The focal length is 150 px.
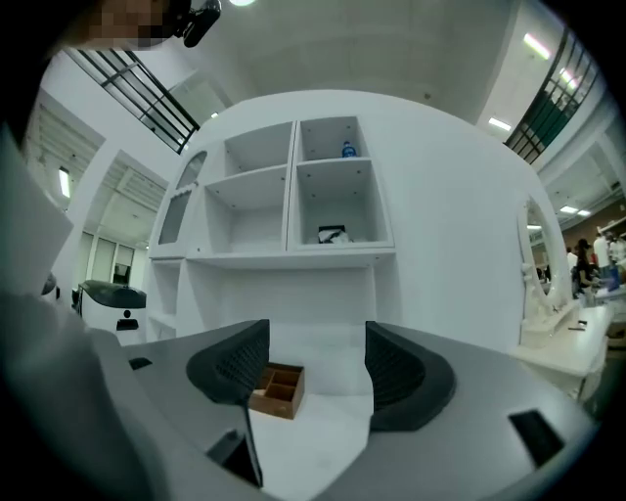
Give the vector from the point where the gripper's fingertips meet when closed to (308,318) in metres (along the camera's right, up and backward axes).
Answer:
(-0.016, -0.229, -0.468)

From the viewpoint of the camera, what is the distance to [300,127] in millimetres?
556

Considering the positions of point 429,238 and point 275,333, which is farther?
point 275,333

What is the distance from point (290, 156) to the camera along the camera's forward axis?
492 millimetres

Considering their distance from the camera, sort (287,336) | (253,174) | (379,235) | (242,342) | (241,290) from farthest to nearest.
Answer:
(241,290), (287,336), (253,174), (379,235), (242,342)

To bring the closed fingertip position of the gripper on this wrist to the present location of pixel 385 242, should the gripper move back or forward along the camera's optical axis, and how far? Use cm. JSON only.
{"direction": "forward", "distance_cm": 25.9}

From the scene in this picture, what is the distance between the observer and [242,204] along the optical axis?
0.69m

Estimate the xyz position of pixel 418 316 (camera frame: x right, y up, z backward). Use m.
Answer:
(0.388, -0.250, -0.460)

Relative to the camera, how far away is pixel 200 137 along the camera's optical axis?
1321 millimetres

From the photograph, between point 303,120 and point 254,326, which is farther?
point 303,120

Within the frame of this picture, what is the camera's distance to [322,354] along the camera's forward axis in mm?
514

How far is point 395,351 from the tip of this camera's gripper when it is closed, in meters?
0.07

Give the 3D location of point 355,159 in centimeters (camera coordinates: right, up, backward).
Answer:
(14.1, 30.8, -44.8)

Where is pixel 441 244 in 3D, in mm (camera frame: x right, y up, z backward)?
(511, 23, -487)

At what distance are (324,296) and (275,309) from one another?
0.22 metres

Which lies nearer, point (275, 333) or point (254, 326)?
point (254, 326)

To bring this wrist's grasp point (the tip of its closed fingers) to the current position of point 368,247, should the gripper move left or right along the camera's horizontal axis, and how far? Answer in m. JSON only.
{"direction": "right", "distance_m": 0.146}

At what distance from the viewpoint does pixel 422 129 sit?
0.68 m

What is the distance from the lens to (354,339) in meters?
0.52

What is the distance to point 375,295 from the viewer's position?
55.3 cm

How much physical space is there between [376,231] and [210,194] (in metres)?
0.70

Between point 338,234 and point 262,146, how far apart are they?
0.67m

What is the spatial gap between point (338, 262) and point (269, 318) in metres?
0.40

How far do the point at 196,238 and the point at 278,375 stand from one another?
61.0cm

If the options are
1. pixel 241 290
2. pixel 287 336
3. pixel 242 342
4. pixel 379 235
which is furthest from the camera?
pixel 241 290

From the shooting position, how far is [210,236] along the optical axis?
57.7cm

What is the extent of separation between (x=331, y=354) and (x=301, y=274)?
349mm
